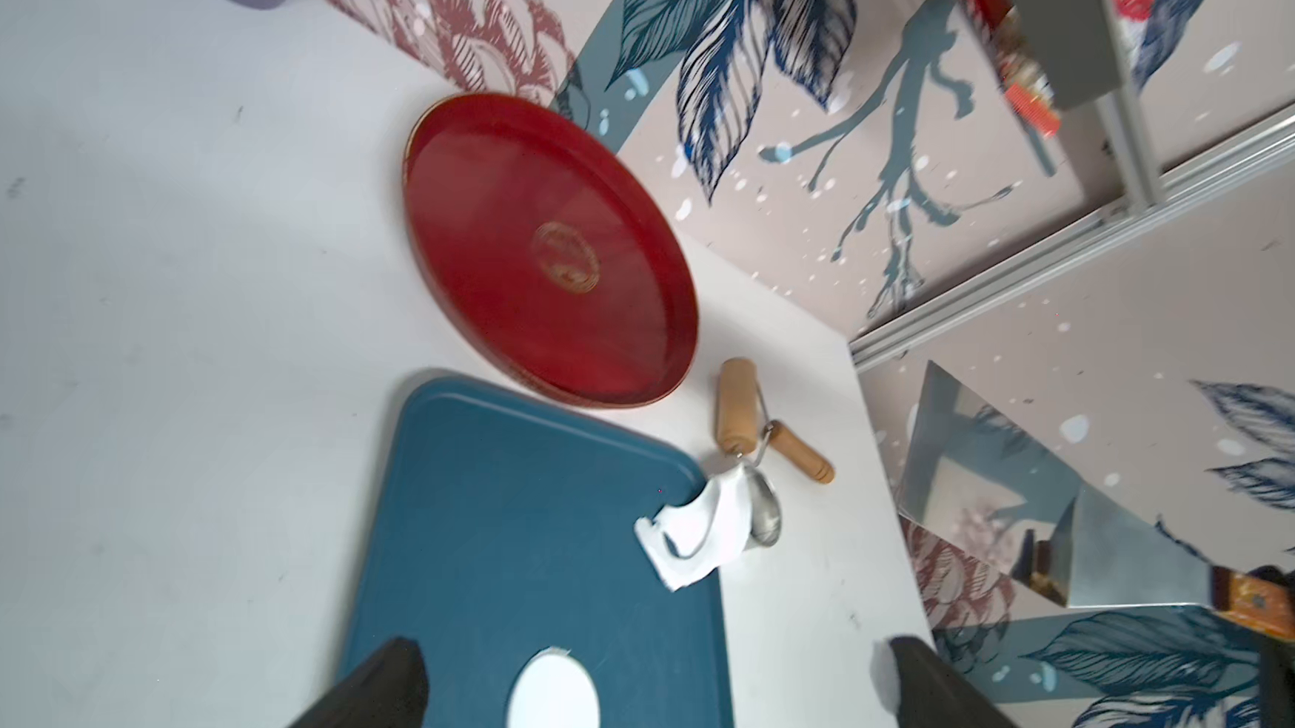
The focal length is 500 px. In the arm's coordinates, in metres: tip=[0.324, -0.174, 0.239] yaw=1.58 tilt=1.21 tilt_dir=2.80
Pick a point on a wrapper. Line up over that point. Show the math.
Wrapper: at (554, 722)
Spot straight below the gripper: (337, 709)
Gap right in the image: about 0.112 m
Gap up in the image: about -0.003 m
Image right, in the arm's axes = (cos(yaw), sin(yaw)) = (cos(1.58), sin(1.58)) = (-0.009, 1.000)
Image up, in the arm's axes = (-sin(yaw), cos(yaw)) = (-1.000, -0.009)
Move = gap right * image right + gap up * image up = 0.112 * (-0.009, 1.000) + (-0.003) * (-1.000, -0.009) = (0.002, 0.112) m
Goal = tip + move = (0.324, -0.174) + (0.002, 0.112) = (0.326, -0.062) m
Distance to move = sqrt(0.002^2 + 0.112^2) = 0.112 m
Lined up to begin with (within 0.02 m)? 0.112 >= 0.02, so no
